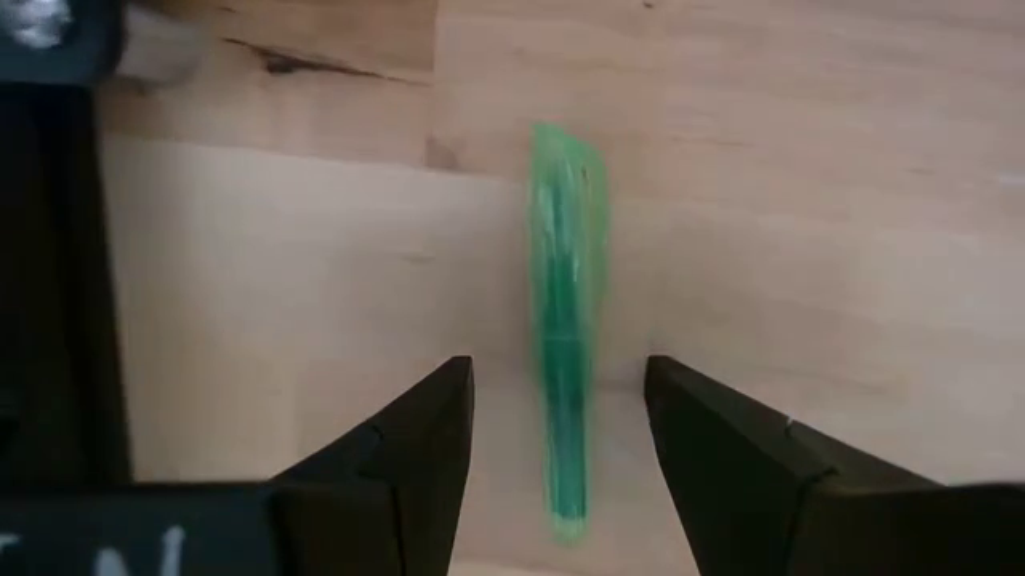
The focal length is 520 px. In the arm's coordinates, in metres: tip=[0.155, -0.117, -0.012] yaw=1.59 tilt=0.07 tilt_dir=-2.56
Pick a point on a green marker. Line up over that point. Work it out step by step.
Green marker: at (559, 320)
Going straight down, the gripper lands at: (563, 374)
Gap right in the picture ≈ -0.001 m
Gap up in the picture ≈ 0.012 m
Picture right, in the arm's axes = (cos(yaw), sin(yaw)) = (cos(1.59), sin(1.59)) = (-0.019, 1.000)
Picture up, in the arm's axes = (-sin(yaw), cos(yaw)) = (-1.000, -0.019)
Move = gap right × picture right + gap up × picture up = -0.001 × (-0.019, 1.000) + 0.012 × (-1.000, -0.019) = (-0.012, -0.001) m
Goal = tip + move = (0.155, -0.117) + (-0.012, -0.001) = (0.143, -0.118) m
Distance to move = √((-0.012)² + (-0.001)²) = 0.012 m
Already lined up (within 0.02 m)? 0.012 < 0.02, so yes
